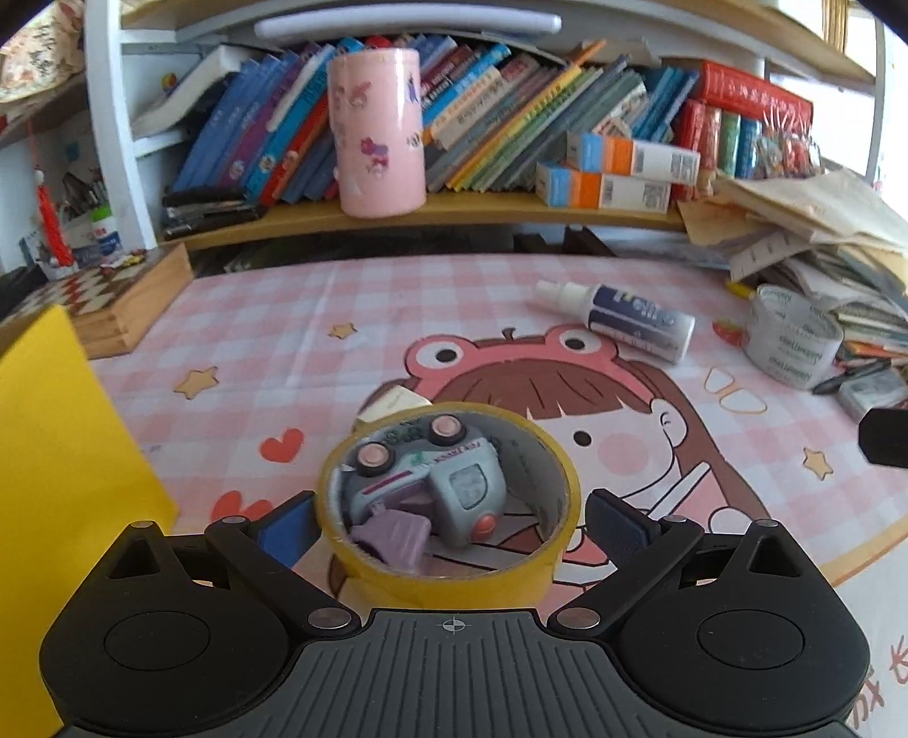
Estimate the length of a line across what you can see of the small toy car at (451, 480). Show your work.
True size ~ 5.4 cm
Endpoints: (355, 460), (506, 492)
Size in the image = sqrt((506 - 355)**2 + (492 - 460)**2) = 154 px
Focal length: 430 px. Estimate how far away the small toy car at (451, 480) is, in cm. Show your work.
Depth = focal length * true size / size in the image = 430 * 5.4 / 154 = 15.1 cm
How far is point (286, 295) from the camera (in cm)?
33.6
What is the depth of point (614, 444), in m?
0.204
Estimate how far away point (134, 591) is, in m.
0.054
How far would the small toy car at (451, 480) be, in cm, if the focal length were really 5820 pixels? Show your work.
Depth = focal length * true size / size in the image = 5820 * 5.4 / 154 = 204.1 cm
